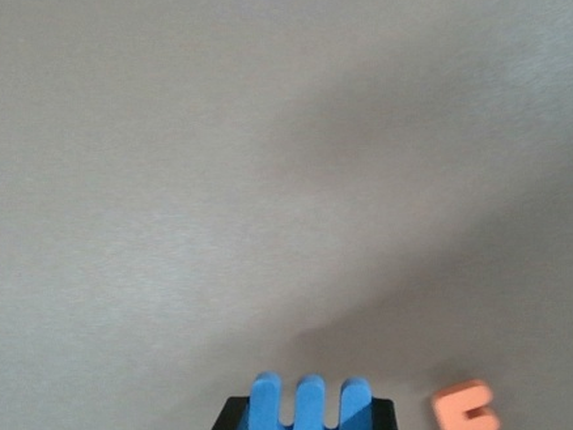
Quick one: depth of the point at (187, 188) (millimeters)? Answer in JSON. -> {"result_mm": 195}
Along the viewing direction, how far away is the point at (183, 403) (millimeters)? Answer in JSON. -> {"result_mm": 198}
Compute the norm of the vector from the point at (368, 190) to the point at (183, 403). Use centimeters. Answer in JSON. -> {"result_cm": 10.9}
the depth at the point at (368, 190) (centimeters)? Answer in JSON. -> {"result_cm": 18.7}
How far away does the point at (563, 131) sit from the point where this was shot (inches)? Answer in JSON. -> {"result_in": 7.0}
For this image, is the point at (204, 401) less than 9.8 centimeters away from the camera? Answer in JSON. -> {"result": false}
